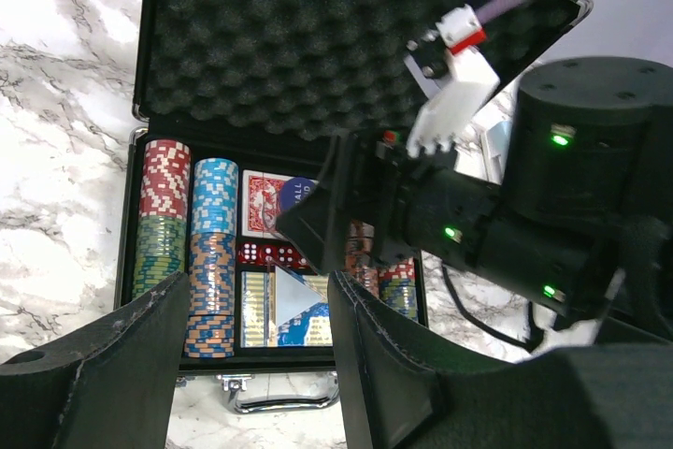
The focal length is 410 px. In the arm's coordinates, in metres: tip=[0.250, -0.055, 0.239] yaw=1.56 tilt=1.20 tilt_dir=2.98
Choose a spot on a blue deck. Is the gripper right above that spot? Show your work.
Blue deck: pixel (296, 309)
Spot straight below the gripper: (172, 324)
Gap right in the picture ~ 0.102 m
Gap up in the picture ~ 0.013 m
Picture right, in the arm's axes = (cos(yaw), sin(yaw)) = (cos(1.56), sin(1.56)) = (0.011, 1.000)
Picture up, in the arm's axes = (-sin(yaw), cos(yaw)) = (-1.000, 0.011)
Move = gap right * picture right + gap up * picture up = 0.102 * (0.011, 1.000) + 0.013 * (-1.000, 0.011) = (-0.012, 0.102) m
Goal = tip + move = (0.250, -0.055) + (-0.012, 0.102) = (0.238, 0.047) m
Distance to move = sqrt((-0.012)**2 + 0.102**2) = 0.103 m
Lined up (within 0.02 m)? 0.103 >= 0.02, so no
